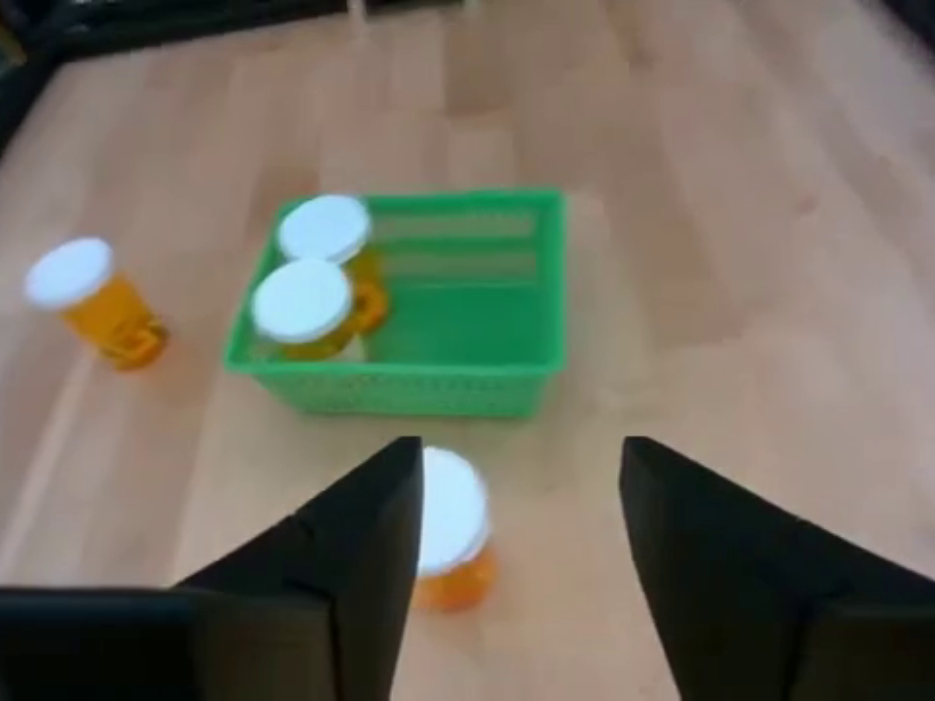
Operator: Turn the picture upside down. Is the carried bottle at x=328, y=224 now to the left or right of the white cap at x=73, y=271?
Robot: Left.
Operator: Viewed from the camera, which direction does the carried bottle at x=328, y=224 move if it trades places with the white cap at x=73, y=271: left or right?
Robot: Left.
